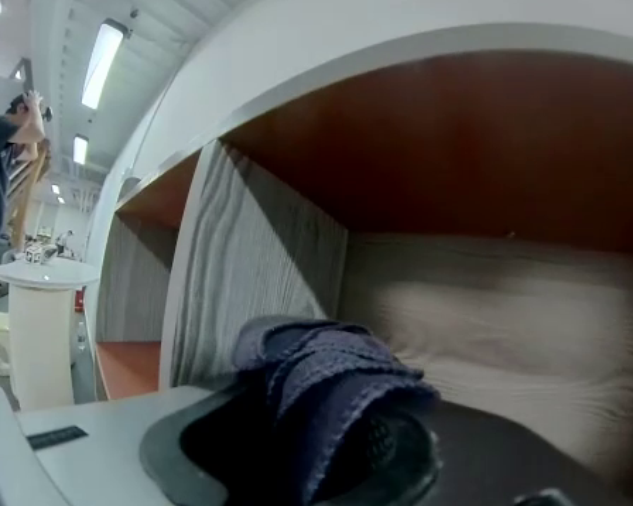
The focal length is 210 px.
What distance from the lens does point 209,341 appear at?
0.255ft

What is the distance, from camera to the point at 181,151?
9.8 centimetres

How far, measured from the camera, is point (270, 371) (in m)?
0.09

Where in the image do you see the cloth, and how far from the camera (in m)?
[325,387], 0.076 m

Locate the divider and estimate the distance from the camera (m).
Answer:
[249,287], 0.096 m

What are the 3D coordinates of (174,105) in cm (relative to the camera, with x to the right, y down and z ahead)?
(-62.6, -69.0, 75.1)

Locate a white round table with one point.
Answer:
[41, 284]

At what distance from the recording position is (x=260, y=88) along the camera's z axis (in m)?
0.34

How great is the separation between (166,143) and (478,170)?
0.90 metres

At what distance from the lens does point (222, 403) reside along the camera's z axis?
0.208 ft

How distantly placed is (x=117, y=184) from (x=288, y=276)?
201.5cm

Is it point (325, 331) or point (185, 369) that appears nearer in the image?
point (185, 369)

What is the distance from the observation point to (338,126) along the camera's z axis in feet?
0.21

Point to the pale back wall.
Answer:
[527,314]

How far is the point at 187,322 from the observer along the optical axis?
0.228ft

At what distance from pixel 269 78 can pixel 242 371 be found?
1.524ft

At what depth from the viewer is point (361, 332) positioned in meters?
0.11

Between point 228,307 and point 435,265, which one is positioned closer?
point 228,307

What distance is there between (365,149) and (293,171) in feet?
0.12

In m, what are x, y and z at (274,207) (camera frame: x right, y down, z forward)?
(-0.021, -0.024, 0.107)

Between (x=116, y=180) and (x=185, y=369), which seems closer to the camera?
(x=185, y=369)
